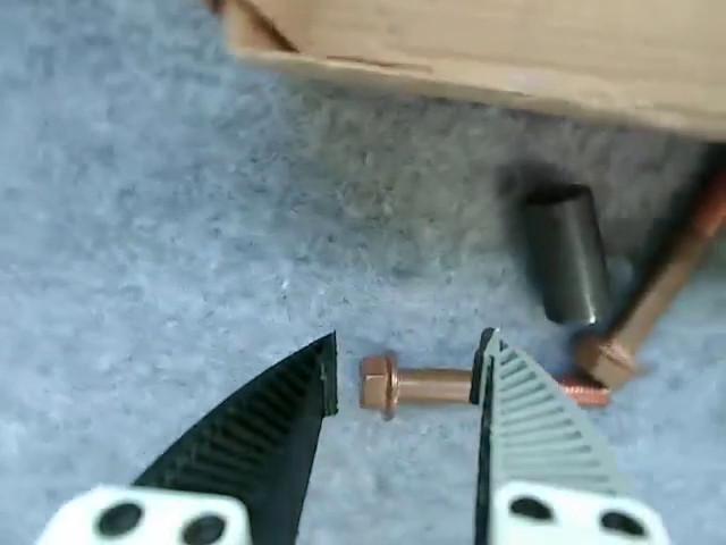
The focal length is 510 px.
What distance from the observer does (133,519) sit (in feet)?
0.24

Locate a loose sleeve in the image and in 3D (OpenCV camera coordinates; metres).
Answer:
(563,256), at (0.051, -0.002, 0.127)

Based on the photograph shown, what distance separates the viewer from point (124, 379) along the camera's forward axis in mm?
147

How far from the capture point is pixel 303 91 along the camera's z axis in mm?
123

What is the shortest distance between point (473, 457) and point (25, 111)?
15.4 centimetres

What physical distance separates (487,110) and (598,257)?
4.7cm

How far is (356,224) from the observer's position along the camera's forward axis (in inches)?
5.27

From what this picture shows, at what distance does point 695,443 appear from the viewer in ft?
0.52

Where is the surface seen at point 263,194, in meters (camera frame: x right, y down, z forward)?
(-0.023, -0.018, 0.131)

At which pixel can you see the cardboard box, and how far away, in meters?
[509, 45], 0.117 meters

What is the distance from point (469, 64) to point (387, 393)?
8.9cm

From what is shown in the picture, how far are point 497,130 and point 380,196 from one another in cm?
3.3

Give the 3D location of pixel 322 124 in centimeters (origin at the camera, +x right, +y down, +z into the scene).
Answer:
(-0.8, -3.5, 12.6)

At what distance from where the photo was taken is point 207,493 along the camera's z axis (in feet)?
0.26

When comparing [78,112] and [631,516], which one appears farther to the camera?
[78,112]

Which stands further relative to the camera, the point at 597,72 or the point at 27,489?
the point at 27,489

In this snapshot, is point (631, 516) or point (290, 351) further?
point (290, 351)

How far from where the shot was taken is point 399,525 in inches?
6.58

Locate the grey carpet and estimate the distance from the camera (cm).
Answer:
[136, 227], 13.3 cm

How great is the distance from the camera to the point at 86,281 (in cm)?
13.7
